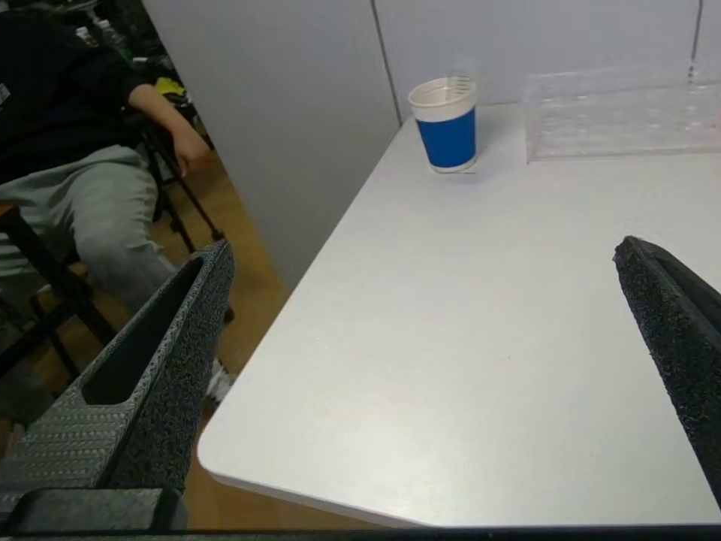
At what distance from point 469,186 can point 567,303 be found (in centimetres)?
22.6

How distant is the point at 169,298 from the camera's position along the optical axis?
0.325ft

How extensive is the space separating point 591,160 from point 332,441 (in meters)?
0.43

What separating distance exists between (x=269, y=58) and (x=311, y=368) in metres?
0.60

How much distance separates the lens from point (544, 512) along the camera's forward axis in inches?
10.54

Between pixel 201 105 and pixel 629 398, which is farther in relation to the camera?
pixel 201 105

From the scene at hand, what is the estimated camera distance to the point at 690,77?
1.916 feet

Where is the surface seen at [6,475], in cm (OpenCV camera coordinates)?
(-4.7, 2.7, 6.8)

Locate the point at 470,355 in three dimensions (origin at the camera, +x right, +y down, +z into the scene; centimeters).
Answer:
(8.5, 6.6, 36.9)

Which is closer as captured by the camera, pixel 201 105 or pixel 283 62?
pixel 283 62

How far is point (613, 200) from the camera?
470 millimetres

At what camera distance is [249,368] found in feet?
1.38

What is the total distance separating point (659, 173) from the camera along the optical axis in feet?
1.60

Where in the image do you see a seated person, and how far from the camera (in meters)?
[29,136], 1.357 meters

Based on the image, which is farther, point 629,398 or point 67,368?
point 67,368

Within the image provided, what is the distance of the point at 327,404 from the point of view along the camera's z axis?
371mm

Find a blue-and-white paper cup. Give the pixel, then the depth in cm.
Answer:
[447,125], 54.5 cm

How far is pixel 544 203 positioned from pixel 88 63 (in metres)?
1.38

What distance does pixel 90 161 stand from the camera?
1.37 metres
